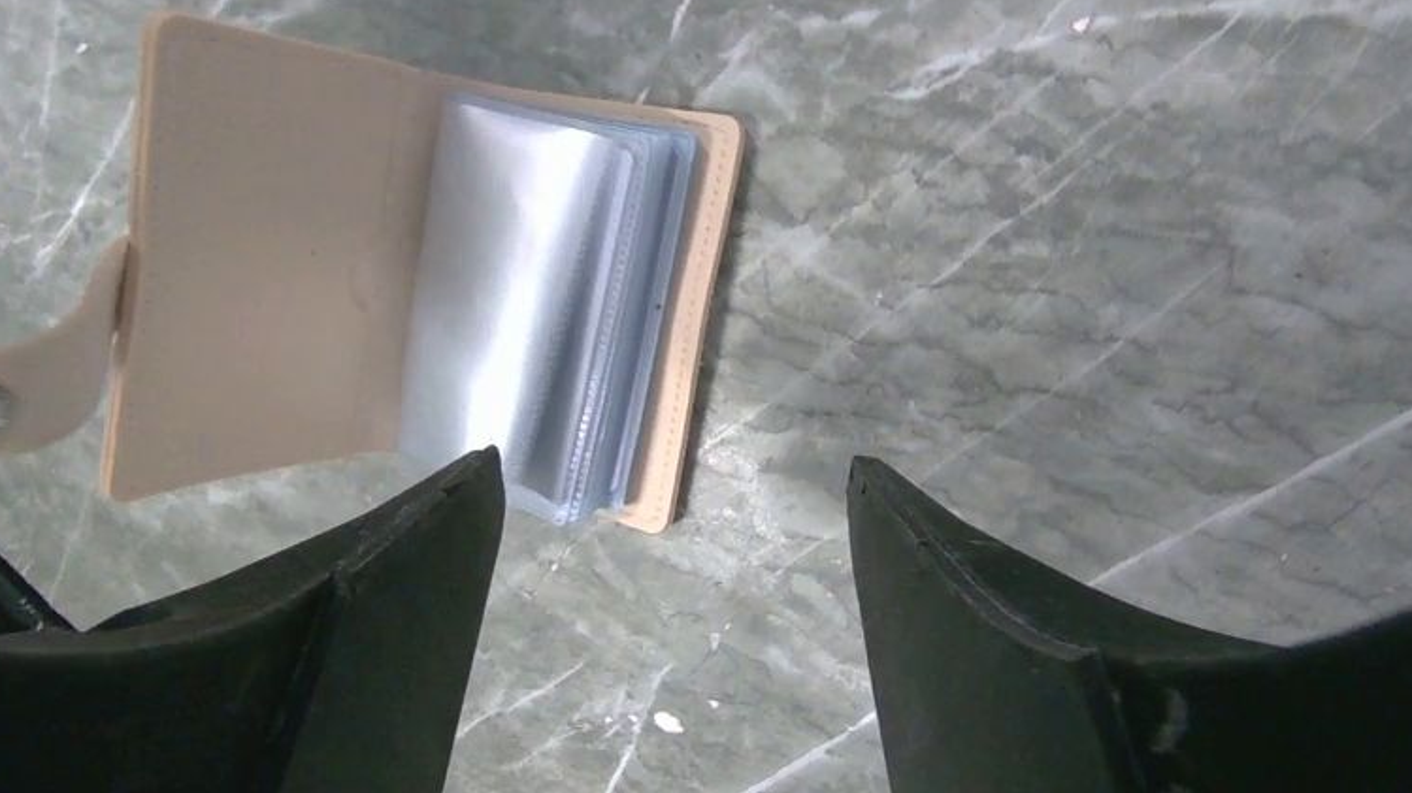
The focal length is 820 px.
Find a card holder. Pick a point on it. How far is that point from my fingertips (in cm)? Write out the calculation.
Where the fingertips would meet: pixel (671, 472), depth ≈ 14.9 cm
Card holder: pixel (296, 311), depth ≈ 18.5 cm
Forward = object depth - fingertip depth = 18.5 - 14.9 = 3.6 cm
Right of the fingertips ≈ -8.6 cm
Down from the fingertips ≈ -3.2 cm
Total distance = sqrt(forward^2 + right^2 + down^2) = sqrt(3.6^2 + (-8.6)^2 + (-3.2)^2) = 9.9 cm
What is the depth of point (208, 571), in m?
0.280
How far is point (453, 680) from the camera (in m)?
0.119
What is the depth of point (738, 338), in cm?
20.1
